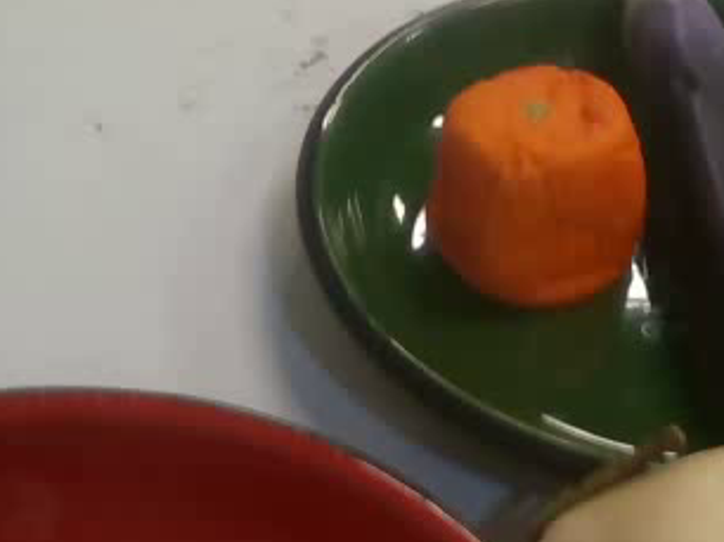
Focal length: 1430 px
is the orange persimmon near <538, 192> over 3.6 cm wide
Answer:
Yes
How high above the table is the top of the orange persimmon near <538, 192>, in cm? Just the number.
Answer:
5.1
